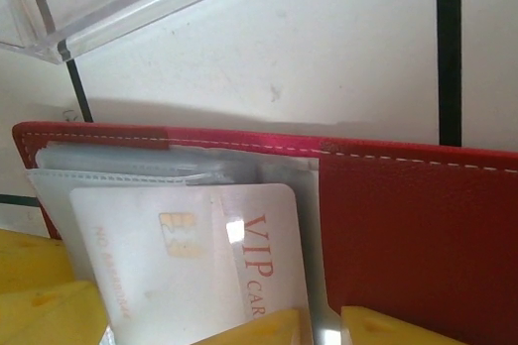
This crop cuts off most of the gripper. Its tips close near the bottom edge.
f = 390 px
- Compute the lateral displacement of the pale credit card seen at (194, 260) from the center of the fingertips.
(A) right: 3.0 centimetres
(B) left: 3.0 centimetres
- B
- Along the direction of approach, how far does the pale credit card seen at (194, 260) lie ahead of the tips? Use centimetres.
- 0.7 centimetres
